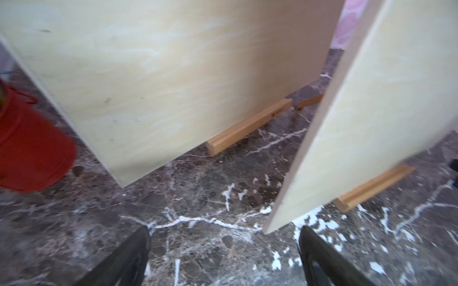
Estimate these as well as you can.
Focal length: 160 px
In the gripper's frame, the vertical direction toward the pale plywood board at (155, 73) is up.
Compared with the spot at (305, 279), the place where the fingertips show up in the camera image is higher.
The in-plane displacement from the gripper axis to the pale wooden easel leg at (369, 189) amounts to 24 cm right and 10 cm down.
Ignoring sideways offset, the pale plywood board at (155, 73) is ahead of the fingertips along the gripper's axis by 10 cm.
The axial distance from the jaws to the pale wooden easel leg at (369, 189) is 14 cm.
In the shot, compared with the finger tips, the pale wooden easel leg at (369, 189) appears higher.
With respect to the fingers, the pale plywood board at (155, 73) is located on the left.
